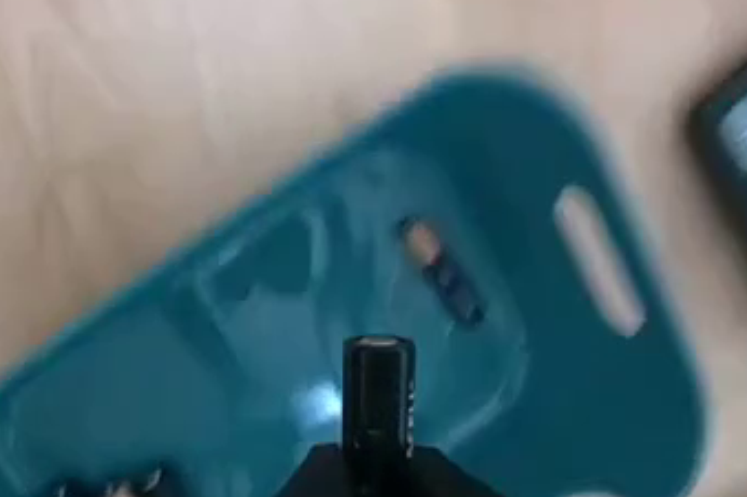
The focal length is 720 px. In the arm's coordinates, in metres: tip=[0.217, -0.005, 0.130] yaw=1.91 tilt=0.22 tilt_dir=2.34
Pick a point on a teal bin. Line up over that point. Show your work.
Teal bin: at (186, 378)
Spot straight below the gripper: (260, 297)
Error right in the image ≈ -0.026 m
Error up in the image ≈ -0.027 m
Image right, in the arm's axes = (cos(yaw), sin(yaw)) = (cos(1.91), sin(1.91)) = (-0.333, 0.943)
Image up, in the arm's axes = (-sin(yaw), cos(yaw)) = (-0.943, -0.333)
Move = error right · image right + error up · image up = -0.026 · (-0.333, 0.943) + (-0.027) · (-0.943, -0.333) = (0.034, -0.016) m
Target = tip + move = (0.217, -0.005) + (0.034, -0.016) = (0.251, -0.021) m
Length of the move = √(0.034² + (-0.016)²) = 0.038 m
Lined up before the move (within 0.02 m)? 0.038 ≥ 0.02, so no
